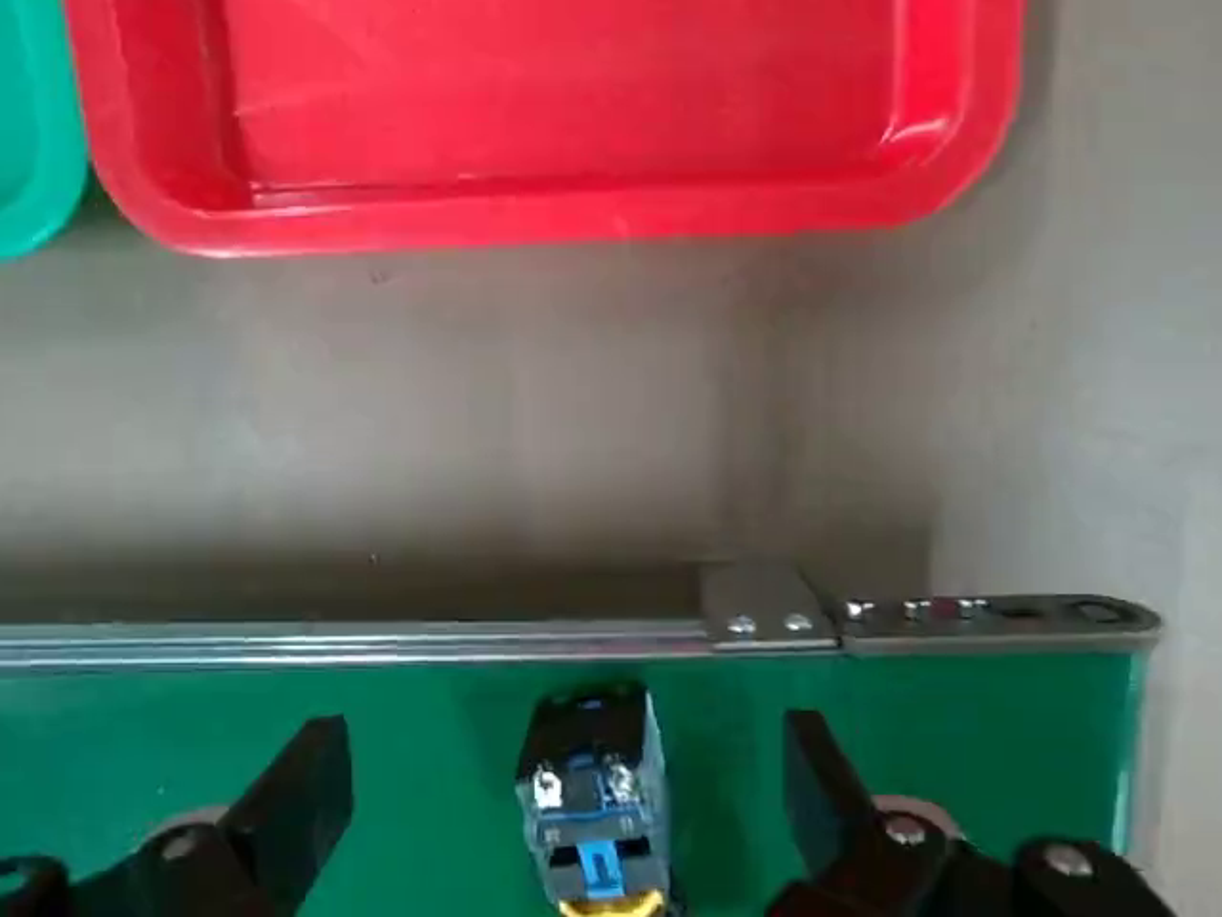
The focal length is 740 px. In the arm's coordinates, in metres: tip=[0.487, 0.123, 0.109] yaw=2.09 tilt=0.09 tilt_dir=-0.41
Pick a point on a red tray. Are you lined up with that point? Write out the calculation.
Red tray: pixel (260, 125)
Where the gripper would land: (594, 634)
Offset right in the image ~ -0.112 m
Offset up in the image ~ 0.149 m
Image right, in the arm's axes = (cos(yaw), sin(yaw)) = (cos(2.09), sin(2.09)) = (-0.496, 0.868)
Image up, in the arm's axes = (-sin(yaw), cos(yaw)) = (-0.868, -0.496)
Move = offset right * image right + offset up * image up = -0.112 * (-0.496, 0.868) + 0.149 * (-0.868, -0.496) = (-0.074, -0.171) m
Goal = tip + move = (0.487, 0.123) + (-0.074, -0.171) = (0.413, -0.048) m
Distance to move = sqrt((-0.074)**2 + (-0.171)**2) = 0.186 m
Lined up (within 0.02 m)? 0.186 >= 0.02, so no
